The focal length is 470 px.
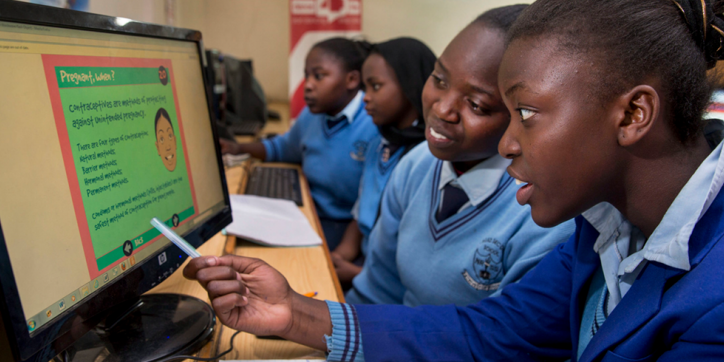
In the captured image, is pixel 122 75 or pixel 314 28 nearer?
pixel 122 75

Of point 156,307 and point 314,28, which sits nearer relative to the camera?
point 156,307

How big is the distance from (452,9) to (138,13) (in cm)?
236

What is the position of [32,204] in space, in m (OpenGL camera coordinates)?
(-0.31, -0.02, -0.46)

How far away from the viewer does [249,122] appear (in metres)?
2.83

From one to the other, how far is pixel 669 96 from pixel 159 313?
0.71m

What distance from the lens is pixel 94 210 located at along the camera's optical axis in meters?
0.54

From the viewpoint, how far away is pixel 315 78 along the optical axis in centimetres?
196

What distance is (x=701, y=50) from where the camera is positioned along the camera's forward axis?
49cm

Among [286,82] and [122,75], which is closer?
[122,75]

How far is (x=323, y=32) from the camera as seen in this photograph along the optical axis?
3438 millimetres

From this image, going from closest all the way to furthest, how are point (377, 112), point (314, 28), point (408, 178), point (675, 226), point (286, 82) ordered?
point (675, 226)
point (408, 178)
point (377, 112)
point (314, 28)
point (286, 82)

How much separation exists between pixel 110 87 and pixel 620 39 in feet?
1.93

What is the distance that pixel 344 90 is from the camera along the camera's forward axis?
6.40 feet

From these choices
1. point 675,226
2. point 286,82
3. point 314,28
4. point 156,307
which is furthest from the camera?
point 286,82

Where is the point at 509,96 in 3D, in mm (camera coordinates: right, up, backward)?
(183, 104, -576)

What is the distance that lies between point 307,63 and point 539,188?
5.18 ft

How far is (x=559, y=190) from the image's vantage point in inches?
21.7

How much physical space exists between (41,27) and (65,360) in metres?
0.36

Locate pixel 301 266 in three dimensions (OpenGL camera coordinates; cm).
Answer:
(-13, -19, -103)

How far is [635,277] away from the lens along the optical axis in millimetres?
576

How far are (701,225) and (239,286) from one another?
21.6 inches

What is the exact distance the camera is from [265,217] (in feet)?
4.09
